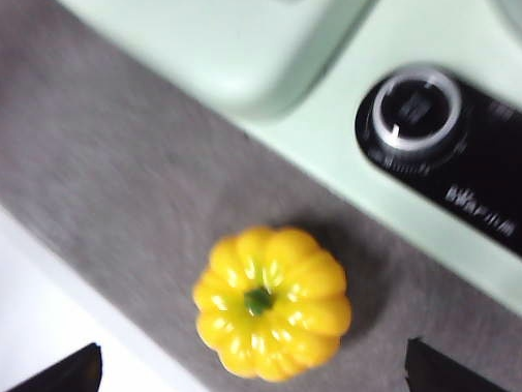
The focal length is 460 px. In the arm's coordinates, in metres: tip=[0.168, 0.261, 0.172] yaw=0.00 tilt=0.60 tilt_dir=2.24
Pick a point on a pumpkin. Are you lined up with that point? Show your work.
Pumpkin: at (273, 302)
Where the gripper would land if lowered straight down: (338, 326)
Error right in the image ≈ -0.030 m
Error up in the image ≈ 0.010 m
Image right, in the arm's axes = (cos(yaw), sin(yaw)) = (cos(0.00), sin(0.00)) = (1.000, 0.000)
Image up, in the arm's axes = (-sin(yaw), cos(yaw)) = (0.000, 1.000)
Move = error right × image right + error up × image up = -0.030 × (1.000, 0.000) + 0.010 × (0.000, 1.000) = (-0.030, 0.010) m
Target = tip + move = (0.168, 0.261) + (-0.030, 0.010) = (0.138, 0.271) m
Distance to move = √((-0.030)² + 0.010²) = 0.032 m
Lined up (within 0.02 m)? 0.032 ≥ 0.02, so no
